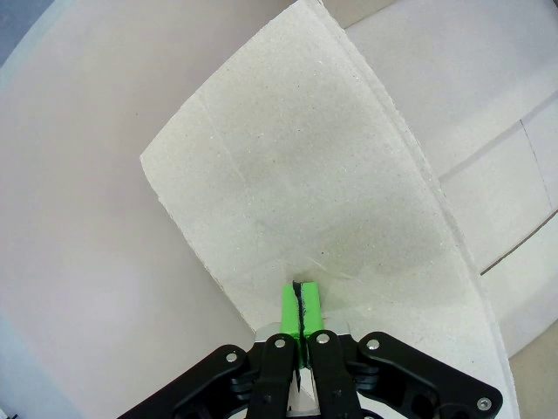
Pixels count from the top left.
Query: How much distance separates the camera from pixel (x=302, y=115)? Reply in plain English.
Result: The photo places pixel (x=302, y=115) at a depth of 12.2 cm.
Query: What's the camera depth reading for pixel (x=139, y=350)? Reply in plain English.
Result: Seen from the camera, pixel (x=139, y=350) lies at a depth of 27.1 cm.
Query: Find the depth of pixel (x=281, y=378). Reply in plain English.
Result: From the lens, pixel (x=281, y=378) is about 8.2 cm away.
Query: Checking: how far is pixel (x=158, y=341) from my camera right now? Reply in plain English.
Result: In camera coordinates, pixel (x=158, y=341) has a depth of 26.6 cm.
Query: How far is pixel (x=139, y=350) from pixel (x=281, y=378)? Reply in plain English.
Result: A string stretched from pixel (x=139, y=350) to pixel (x=281, y=378) would measure 25.0 cm.
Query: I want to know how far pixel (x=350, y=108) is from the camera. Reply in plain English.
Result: The distance from the camera to pixel (x=350, y=108) is 11.3 cm.
